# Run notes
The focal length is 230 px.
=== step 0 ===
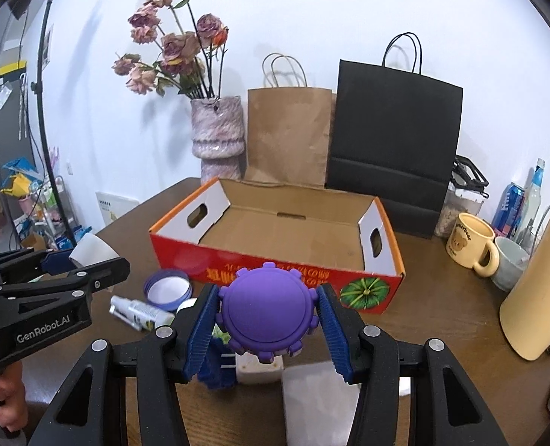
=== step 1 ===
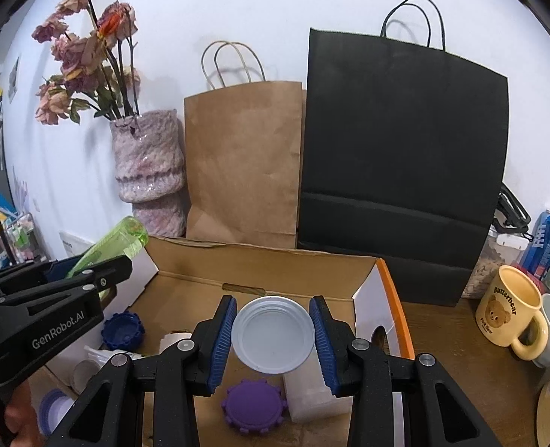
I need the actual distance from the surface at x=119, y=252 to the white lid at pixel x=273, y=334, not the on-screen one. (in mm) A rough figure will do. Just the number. 138
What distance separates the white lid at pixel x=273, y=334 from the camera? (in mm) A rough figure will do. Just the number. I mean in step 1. 98
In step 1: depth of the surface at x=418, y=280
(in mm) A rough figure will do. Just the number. 250
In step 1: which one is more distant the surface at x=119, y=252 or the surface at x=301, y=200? surface at x=301, y=200
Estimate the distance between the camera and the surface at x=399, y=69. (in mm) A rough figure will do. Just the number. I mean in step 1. 176
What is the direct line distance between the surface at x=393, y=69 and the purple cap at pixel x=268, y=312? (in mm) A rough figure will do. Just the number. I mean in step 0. 443
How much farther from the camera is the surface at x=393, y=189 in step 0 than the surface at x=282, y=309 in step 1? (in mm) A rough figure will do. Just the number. 301
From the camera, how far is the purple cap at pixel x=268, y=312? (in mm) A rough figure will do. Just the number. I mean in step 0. 103
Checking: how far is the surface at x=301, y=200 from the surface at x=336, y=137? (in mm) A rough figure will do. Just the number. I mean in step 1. 83
